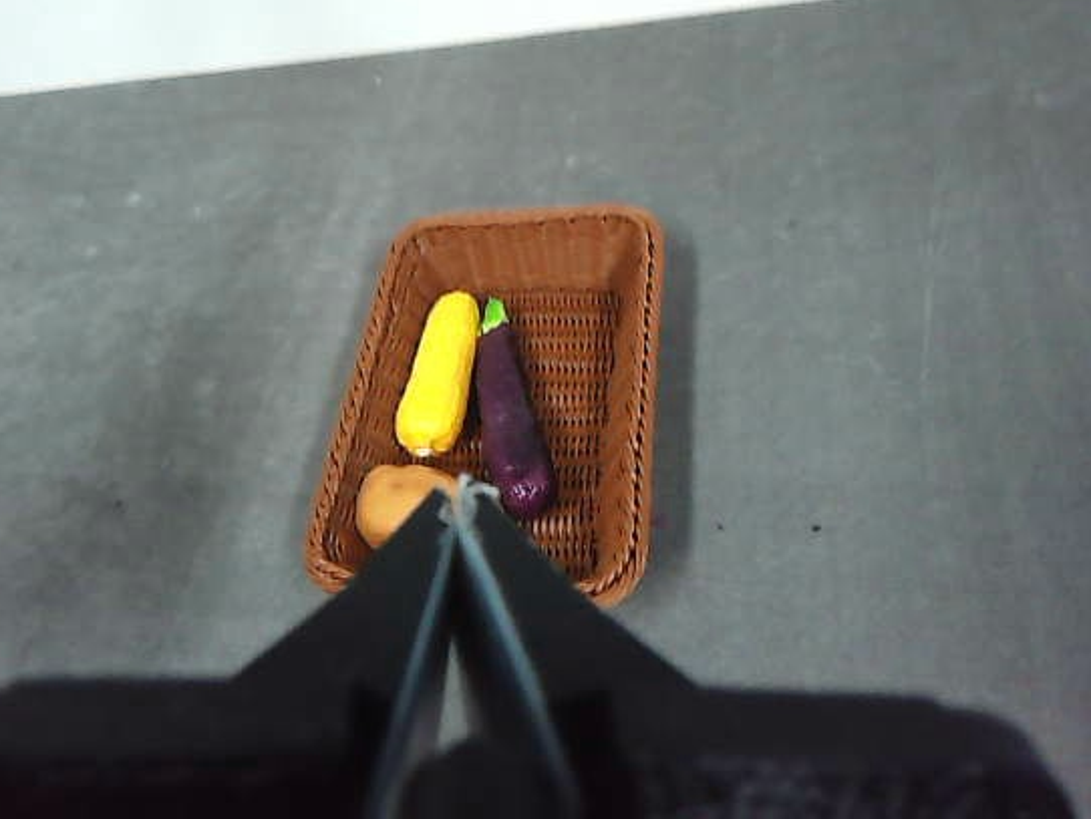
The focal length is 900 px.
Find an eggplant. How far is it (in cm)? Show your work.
Location: (516, 455)
Opposite edges: (479, 417), (529, 402)
Apparent size = √((529 − 479)² + (417 − 402)²) = 52 px
Real size ≈ 3.2 cm
Depth = focal length × real size ÷ apparent size = 900 × 3.2 ÷ 52 = 55.4 cm
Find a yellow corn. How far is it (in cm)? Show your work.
Location: (435, 401)
Opposite edges: (413, 365), (469, 383)
Apparent size = √((469 − 413)² + (383 − 365)²) = 59 px
Real size ≈ 3.8 cm
Depth = focal length × real size ÷ apparent size = 900 × 3.8 ÷ 59 = 58.0 cm
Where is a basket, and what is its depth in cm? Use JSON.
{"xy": [574, 274], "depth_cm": 64.8}
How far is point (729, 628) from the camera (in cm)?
49.9
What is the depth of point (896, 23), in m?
0.768
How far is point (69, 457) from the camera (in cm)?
67.6
